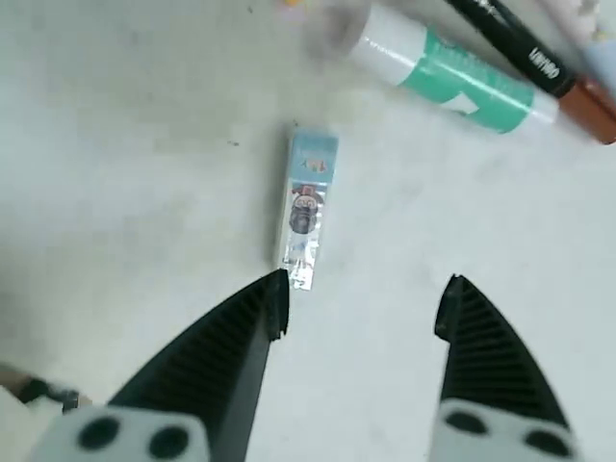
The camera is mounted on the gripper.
### What's nearer the camera in this picture, the spot at pixel <520, 254> or the glue stick near <452, 78>?
the glue stick near <452, 78>

### Is it the small packet near <306, 206> or the spot at pixel <396, 409> that's farther from the camera?
the spot at pixel <396, 409>

### what's the gap in depth from the spot at pixel <485, 440> to the spot at pixel <100, 189>
~7.4 cm

### nearer the camera? the spot at pixel <244, 248> or the spot at pixel <110, 131>
the spot at pixel <110, 131>

### depth from camera for the spot at pixel <473, 248>
~19.7 cm

### How far are the glue stick near <452, 78> and the small packet near <306, 206> from each other?
~6.8 cm

### How far would I have to move to get from the spot at pixel <485, 440> to the spot at pixel <100, 189> in a straight line?
~13.6 cm

